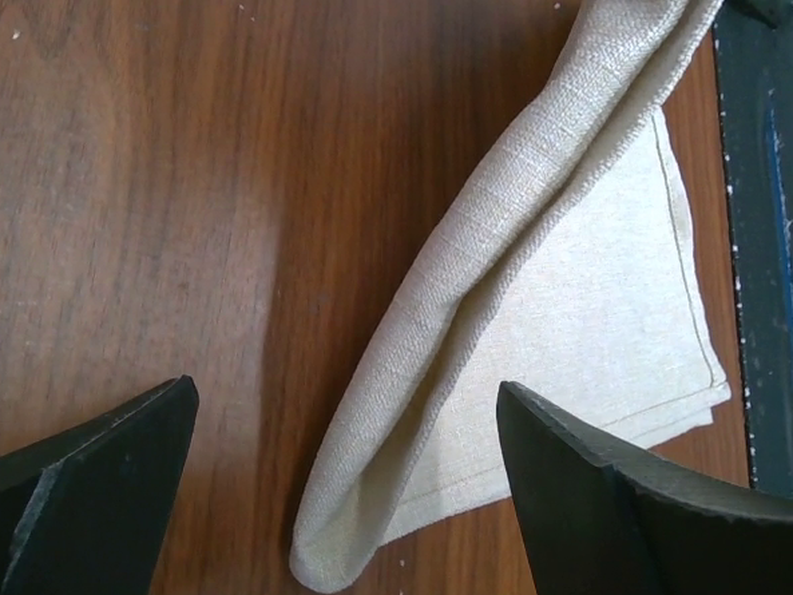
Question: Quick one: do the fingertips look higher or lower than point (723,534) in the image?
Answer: higher

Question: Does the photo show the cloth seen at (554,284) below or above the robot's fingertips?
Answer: above

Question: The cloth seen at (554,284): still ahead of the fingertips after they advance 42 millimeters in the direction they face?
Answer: yes

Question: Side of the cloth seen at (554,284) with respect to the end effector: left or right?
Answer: right

